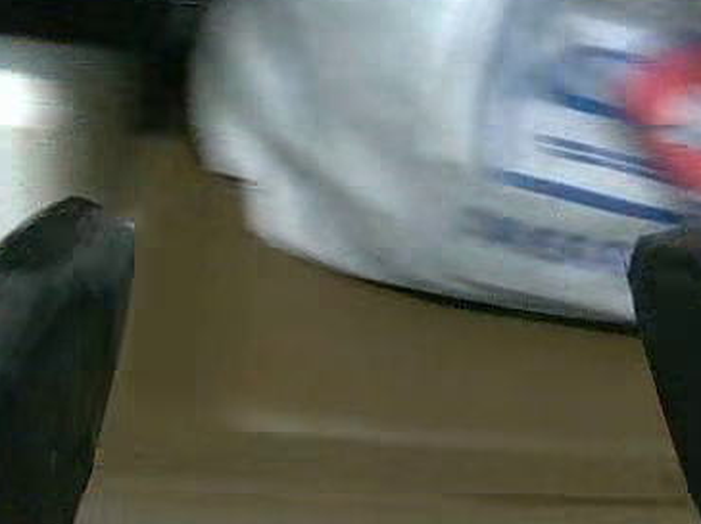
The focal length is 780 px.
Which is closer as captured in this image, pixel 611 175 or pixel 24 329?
pixel 24 329

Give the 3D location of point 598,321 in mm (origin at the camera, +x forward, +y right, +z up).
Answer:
(337, 104, -25)

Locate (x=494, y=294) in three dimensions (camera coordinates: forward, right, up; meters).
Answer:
(0.324, 0.058, -0.013)

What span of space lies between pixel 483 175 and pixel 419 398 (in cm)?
8.4

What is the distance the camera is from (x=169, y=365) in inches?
10.16

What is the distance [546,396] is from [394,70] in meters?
0.131

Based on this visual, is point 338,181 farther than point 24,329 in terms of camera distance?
Yes

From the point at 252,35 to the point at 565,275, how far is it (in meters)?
0.186

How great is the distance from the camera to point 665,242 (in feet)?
0.313

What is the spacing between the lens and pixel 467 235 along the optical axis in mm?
302

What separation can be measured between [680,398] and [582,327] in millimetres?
251

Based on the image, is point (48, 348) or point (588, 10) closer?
point (48, 348)

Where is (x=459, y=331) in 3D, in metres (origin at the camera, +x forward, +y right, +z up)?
(0.315, 0.043, -0.027)

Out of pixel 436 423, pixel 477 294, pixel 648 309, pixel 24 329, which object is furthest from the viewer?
pixel 477 294

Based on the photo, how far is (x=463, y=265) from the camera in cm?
31.2

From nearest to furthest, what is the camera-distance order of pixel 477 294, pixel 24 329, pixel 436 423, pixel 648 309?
pixel 24 329 < pixel 648 309 < pixel 436 423 < pixel 477 294

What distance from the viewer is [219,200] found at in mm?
358

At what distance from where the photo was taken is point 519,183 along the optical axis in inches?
11.52

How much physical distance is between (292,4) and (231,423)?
0.623 ft

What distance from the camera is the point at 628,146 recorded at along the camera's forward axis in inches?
11.60

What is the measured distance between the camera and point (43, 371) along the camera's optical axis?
6.7cm

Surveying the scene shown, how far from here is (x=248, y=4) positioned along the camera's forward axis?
386 millimetres

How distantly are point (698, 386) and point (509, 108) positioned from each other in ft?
0.710
